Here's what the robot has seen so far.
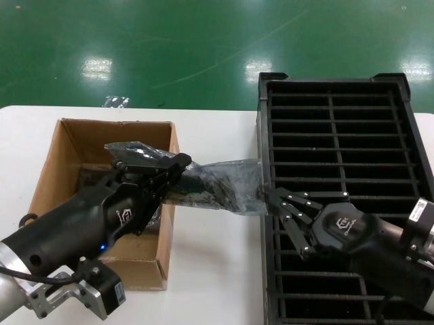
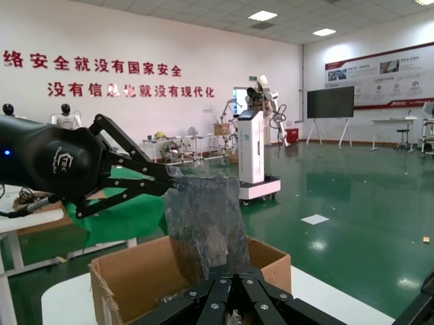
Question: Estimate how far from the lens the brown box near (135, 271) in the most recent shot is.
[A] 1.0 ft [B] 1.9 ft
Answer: B

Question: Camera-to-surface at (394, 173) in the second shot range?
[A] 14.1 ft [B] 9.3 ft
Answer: A

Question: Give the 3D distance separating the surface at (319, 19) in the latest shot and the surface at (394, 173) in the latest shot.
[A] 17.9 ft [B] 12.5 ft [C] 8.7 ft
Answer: B

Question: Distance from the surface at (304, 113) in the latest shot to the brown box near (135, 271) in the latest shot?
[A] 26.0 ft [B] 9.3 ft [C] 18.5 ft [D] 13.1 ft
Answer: A

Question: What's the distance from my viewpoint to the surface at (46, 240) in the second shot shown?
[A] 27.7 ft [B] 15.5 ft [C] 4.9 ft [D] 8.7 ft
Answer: D

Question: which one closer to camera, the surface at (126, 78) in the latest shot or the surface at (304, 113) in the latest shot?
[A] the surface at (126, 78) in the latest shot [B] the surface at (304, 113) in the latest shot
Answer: A

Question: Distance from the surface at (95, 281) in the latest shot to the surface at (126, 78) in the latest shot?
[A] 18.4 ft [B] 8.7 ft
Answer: A

